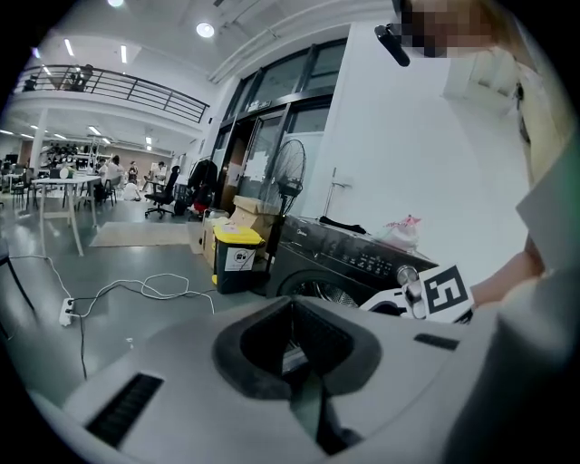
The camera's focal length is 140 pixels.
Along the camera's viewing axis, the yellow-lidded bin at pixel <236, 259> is 103.7 centimeters out.
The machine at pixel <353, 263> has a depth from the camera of 41.2 centimeters.
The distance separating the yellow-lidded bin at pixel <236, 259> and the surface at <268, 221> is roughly 70.7 centimeters.
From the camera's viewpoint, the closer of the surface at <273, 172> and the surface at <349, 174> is the surface at <349, 174>.
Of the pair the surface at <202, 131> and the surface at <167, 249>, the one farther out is the surface at <202, 131>.
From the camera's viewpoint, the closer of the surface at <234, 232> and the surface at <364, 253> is the surface at <364, 253>.
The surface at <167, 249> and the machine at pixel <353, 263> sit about 198.5 centimeters from each other.
